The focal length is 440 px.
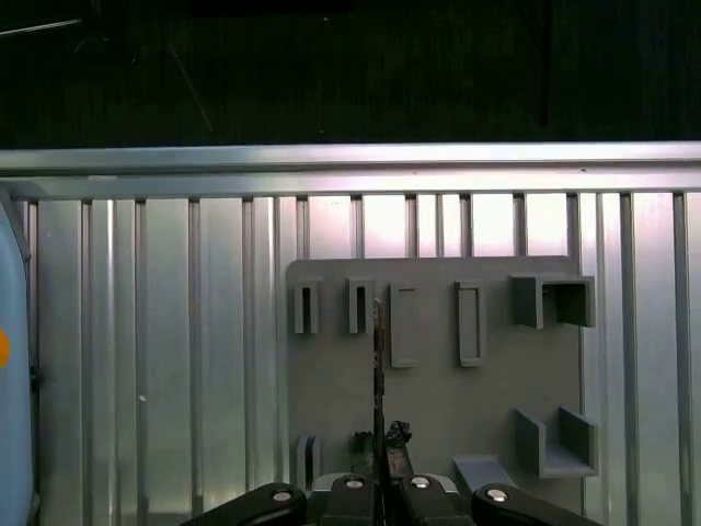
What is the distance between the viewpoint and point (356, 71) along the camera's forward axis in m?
1.092

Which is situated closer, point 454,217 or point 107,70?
point 454,217

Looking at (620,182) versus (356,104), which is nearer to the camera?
(620,182)

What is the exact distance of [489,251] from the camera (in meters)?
0.315

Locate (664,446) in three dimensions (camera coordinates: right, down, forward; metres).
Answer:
(0.229, 0.129, 0.312)

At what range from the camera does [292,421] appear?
30.8 cm

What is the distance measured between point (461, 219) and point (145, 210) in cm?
23.2

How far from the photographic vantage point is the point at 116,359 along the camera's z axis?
1.025 feet

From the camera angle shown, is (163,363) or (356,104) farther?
(356,104)

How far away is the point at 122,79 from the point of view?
1092 mm

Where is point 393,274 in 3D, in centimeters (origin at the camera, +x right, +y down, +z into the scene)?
(3.2, 0.4, 30.8)

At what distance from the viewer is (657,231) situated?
31.7 cm

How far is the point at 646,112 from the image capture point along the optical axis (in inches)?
43.00

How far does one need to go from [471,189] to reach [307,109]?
86.7 centimetres

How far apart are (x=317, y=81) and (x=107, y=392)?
3.167ft

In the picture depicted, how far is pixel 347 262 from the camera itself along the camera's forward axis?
309 millimetres

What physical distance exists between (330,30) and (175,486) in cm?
109.9

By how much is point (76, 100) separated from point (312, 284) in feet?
3.712

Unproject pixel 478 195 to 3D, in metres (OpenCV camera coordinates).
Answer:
(0.094, -0.053, 0.316)

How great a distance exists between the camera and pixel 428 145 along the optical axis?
0.318m

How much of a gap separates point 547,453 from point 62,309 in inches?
13.93
